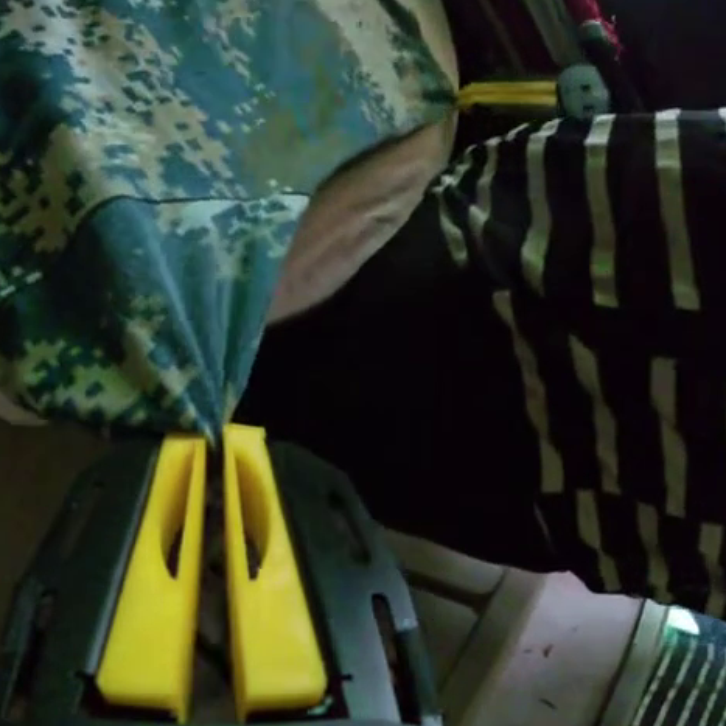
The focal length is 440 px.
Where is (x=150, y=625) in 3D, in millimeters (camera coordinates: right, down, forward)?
(-33, 43, 57)

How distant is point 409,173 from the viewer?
0.398 metres

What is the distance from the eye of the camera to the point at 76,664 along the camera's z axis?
0.151 ft

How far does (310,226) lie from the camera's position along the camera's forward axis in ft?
1.002

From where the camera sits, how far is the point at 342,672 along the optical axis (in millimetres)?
59

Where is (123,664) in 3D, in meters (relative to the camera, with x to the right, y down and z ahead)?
(-0.034, 0.047, 0.050)

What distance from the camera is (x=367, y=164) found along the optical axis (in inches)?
14.03

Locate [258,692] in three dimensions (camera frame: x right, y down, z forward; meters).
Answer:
(-0.013, 0.049, 0.053)

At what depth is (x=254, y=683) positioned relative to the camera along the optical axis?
0.054 m

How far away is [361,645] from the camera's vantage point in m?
0.064

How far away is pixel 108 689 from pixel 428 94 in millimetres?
517

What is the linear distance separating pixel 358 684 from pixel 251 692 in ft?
0.056

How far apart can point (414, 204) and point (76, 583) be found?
1.307 feet

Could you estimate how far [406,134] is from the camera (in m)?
0.397

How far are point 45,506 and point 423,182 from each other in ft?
3.020

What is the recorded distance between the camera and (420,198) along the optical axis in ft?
1.322
